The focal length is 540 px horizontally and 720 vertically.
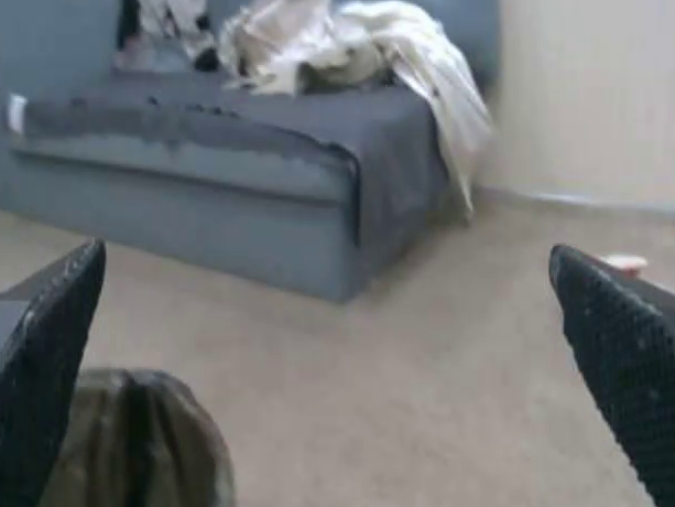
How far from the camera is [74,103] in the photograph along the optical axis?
1.354 meters

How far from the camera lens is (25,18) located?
1580 millimetres

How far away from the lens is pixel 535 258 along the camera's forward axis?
4.159ft

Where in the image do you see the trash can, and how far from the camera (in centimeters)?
(162, 496), 40.4 centimeters

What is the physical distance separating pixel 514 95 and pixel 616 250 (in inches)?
17.44

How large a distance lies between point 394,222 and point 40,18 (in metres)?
1.284

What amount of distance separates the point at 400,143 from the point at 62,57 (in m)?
1.239

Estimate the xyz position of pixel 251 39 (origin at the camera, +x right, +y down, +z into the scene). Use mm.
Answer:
(-243, -450, 1498)

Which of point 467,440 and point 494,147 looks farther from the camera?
point 494,147

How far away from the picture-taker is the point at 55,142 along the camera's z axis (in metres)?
1.413

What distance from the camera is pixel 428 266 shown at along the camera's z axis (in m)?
1.250

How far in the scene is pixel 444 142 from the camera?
129.3 cm

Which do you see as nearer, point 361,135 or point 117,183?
point 361,135

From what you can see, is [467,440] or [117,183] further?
[117,183]

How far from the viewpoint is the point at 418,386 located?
88.6cm

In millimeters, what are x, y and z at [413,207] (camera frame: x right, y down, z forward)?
(160, -72, 1199)

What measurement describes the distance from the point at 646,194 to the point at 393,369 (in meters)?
0.921

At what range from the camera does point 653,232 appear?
1.372m
